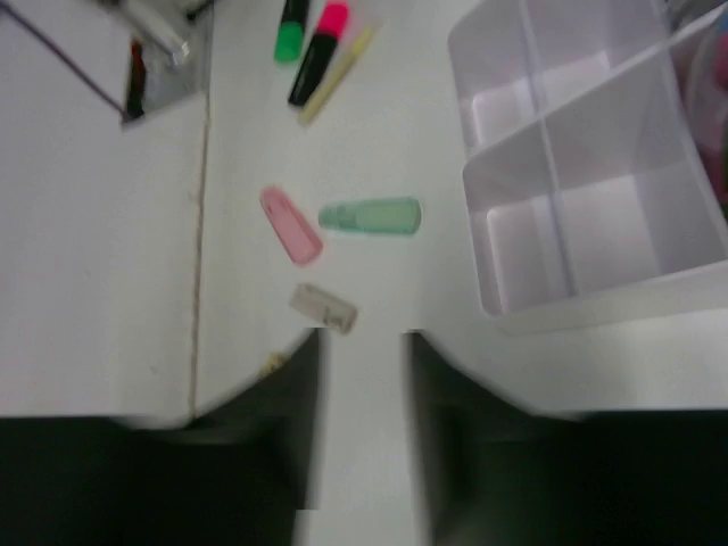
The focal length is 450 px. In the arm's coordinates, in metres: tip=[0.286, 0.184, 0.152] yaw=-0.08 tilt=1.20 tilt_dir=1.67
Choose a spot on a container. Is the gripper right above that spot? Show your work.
Container: pixel (546, 148)
Going straight down, the gripper lands at: (469, 379)
Gap right in the picture: about 0.065 m
Gap up in the picture: about 0.104 m
Picture right, in the arm's axes = (cos(yaw), sin(yaw)) = (cos(-0.08), sin(-0.08)) = (0.997, -0.080)
Picture up, in the arm's axes = (-sin(yaw), cos(yaw)) = (0.080, 0.997)
Move = gap right * picture right + gap up * picture up = 0.065 * (0.997, -0.080) + 0.104 * (0.080, 0.997) = (0.073, 0.098) m
Target = tip + move = (0.286, 0.184) + (0.073, 0.098) = (0.359, 0.282) m
Length of the move = sqrt(0.073^2 + 0.098^2) = 0.122 m
Lined up (within 0.02 m)? 0.122 >= 0.02, so no
